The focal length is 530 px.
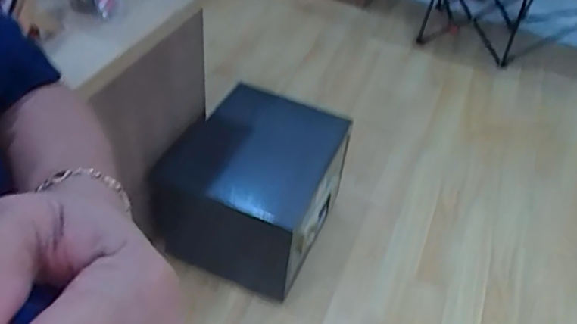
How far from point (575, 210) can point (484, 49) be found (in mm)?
954

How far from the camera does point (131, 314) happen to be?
0.508 ft

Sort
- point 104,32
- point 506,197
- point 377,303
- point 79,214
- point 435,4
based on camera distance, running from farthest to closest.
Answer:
point 435,4
point 506,197
point 377,303
point 104,32
point 79,214

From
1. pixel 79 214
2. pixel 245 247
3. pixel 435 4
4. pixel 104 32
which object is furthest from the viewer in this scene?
pixel 435 4

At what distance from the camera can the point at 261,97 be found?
143.2 cm

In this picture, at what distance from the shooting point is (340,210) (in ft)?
5.929

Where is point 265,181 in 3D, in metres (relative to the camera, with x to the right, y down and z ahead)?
(-0.060, 0.050, 1.389)

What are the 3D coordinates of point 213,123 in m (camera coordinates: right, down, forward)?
(-0.208, -0.108, 1.467)

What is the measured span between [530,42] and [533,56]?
8.3 centimetres

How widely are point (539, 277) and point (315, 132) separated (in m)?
0.749

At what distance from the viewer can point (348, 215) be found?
1.795m

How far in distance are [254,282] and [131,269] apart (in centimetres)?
125.5

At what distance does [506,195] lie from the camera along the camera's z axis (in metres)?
1.676

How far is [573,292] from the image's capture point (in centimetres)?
142.3

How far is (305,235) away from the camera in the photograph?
1.336m

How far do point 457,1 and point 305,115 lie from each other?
4.126 ft

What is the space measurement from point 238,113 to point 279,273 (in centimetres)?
45.3

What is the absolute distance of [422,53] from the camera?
2.112 meters

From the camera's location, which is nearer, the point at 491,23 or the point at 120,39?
the point at 120,39

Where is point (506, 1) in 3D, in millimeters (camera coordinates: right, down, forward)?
(906, -664, 2207)

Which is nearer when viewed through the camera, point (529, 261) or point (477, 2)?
point (529, 261)

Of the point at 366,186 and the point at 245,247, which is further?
the point at 366,186

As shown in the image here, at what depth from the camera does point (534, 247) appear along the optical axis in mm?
1521
